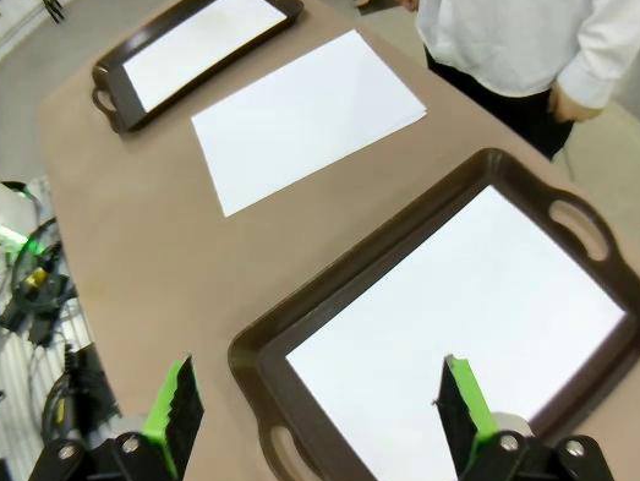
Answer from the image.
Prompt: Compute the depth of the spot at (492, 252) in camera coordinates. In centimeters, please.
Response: 44.7 cm

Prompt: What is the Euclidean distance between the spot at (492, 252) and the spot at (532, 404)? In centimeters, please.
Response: 16.5 cm

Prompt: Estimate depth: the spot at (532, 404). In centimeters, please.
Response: 36.9 cm

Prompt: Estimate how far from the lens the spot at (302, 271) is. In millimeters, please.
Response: 505 mm

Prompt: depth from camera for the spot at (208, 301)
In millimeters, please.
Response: 519 mm

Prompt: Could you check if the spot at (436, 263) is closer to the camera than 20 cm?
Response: no

